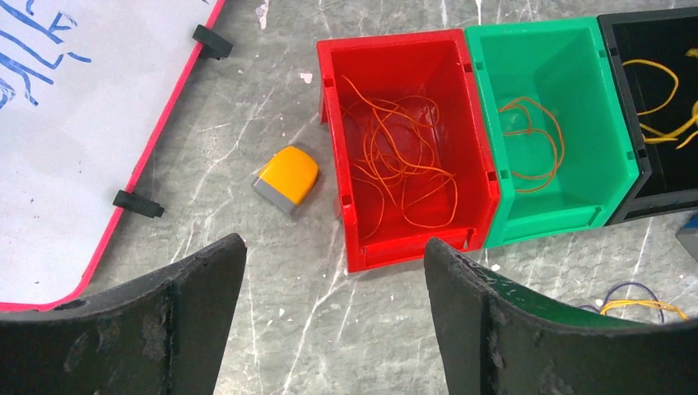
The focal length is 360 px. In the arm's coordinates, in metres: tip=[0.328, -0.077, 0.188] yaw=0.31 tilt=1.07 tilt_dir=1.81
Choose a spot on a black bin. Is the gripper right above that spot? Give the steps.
Black bin: pixel (653, 36)
Where the gripper would land: (318, 253)
Error right in the picture ≈ 0.303 m
Error up in the picture ≈ 0.201 m
Picture right, in the arm's axes = (cos(yaw), sin(yaw)) = (cos(0.31), sin(0.31)) = (0.952, 0.305)
Picture up, in the arm's axes = (-sin(yaw), cos(yaw)) = (-0.305, 0.952)
Move = error right × picture right + error up × picture up = 0.303 × (0.952, 0.305) + 0.201 × (-0.305, 0.952) = (0.227, 0.284) m
New position = tip + move = (0.328, -0.077) + (0.227, 0.284) = (0.555, 0.207) m
Length of the move = √(0.227² + 0.284²) = 0.364 m
Lined up (within 0.02 m)? 0.364 ≥ 0.02, so no
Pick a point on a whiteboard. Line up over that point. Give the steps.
Whiteboard: pixel (95, 55)
Where the gripper would land: (318, 253)
Error right in the picture ≈ -0.164 m
Error up in the picture ≈ 0.134 m
Picture right, in the arm's axes = (cos(yaw), sin(yaw)) = (cos(0.31), sin(0.31)) = (0.952, 0.305)
Picture up, in the arm's axes = (-sin(yaw), cos(yaw)) = (-0.305, 0.952)
Move = error right × picture right + error up × picture up = -0.164 × (0.952, 0.305) + 0.134 × (-0.305, 0.952) = (-0.197, 0.078) m
New position = tip + move = (0.328, -0.077) + (-0.197, 0.078) = (0.131, 0.001) m
Length of the move = √((-0.197)² + 0.078²) = 0.212 m
Lined up before the move (within 0.02 m)? 0.212 ≥ 0.02, so no
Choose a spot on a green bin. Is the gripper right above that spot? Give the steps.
Green bin: pixel (539, 59)
Where the gripper would land: (318, 253)
Error right in the picture ≈ 0.207 m
Error up in the picture ≈ 0.187 m
Picture right, in the arm's axes = (cos(yaw), sin(yaw)) = (cos(0.31), sin(0.31)) = (0.952, 0.305)
Picture up, in the arm's axes = (-sin(yaw), cos(yaw)) = (-0.305, 0.952)
Move = error right × picture right + error up × picture up = 0.207 × (0.952, 0.305) + 0.187 × (-0.305, 0.952) = (0.140, 0.241) m
New position = tip + move = (0.328, -0.077) + (0.140, 0.241) = (0.468, 0.164) m
Length of the move = √(0.140² + 0.241²) = 0.279 m
Lined up (within 0.02 m)? 0.279 ≥ 0.02, so no
